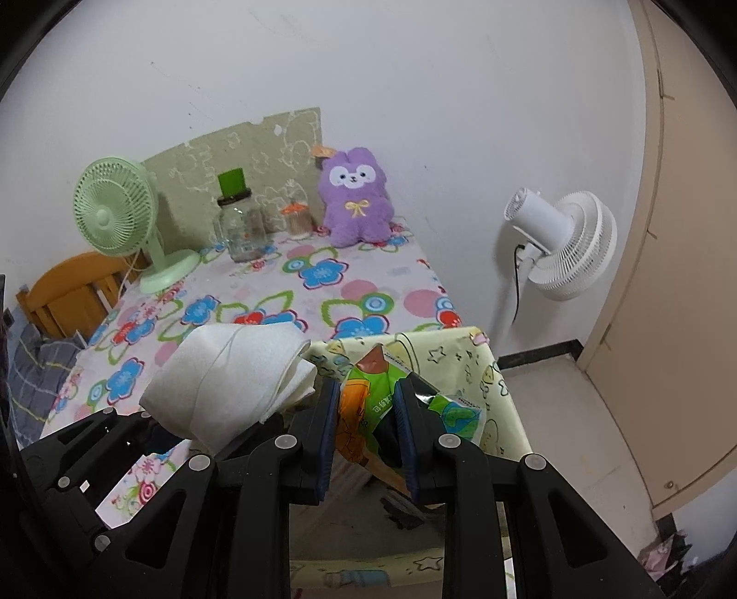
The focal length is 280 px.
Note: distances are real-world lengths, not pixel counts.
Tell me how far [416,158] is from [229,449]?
2.142 feet

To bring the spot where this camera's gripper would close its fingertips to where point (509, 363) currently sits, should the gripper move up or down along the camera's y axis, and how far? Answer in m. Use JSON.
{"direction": "down", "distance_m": 0.170}

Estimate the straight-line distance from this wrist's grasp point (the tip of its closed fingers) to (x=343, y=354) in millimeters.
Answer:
71

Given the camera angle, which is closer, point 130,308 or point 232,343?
point 232,343

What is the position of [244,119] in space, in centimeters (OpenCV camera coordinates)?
(-26.6, -42.9, 46.8)

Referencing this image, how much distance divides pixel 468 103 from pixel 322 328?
0.595 m

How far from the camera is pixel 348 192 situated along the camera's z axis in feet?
1.640

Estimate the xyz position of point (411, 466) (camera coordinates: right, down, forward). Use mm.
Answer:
(13, 44, 74)

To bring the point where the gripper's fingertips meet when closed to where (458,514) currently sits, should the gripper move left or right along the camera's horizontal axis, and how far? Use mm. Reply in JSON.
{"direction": "right", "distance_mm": 20}

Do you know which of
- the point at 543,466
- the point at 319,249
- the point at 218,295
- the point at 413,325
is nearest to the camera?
the point at 543,466

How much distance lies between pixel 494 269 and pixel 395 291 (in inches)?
20.35

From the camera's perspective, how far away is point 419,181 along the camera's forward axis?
0.608m

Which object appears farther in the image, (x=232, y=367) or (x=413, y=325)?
(x=413, y=325)

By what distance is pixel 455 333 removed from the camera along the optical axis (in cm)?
19.6

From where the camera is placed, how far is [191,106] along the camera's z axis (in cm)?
41.4

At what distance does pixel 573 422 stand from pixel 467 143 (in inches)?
42.78

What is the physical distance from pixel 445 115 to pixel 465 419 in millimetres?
649

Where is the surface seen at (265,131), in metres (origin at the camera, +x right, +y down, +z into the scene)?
(-0.221, -0.403, 0.496)

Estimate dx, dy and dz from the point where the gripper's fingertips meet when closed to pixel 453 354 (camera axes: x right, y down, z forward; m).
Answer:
(0.064, -0.008, 0.075)

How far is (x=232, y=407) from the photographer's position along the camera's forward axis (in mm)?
110

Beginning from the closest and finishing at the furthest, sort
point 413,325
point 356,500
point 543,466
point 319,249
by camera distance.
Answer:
point 543,466 < point 356,500 < point 413,325 < point 319,249

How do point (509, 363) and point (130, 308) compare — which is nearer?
point (130, 308)

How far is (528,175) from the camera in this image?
600 mm

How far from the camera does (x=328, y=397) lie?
104 millimetres

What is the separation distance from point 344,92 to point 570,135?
0.617 m

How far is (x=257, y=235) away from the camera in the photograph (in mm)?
523

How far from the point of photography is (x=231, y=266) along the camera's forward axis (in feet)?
1.745
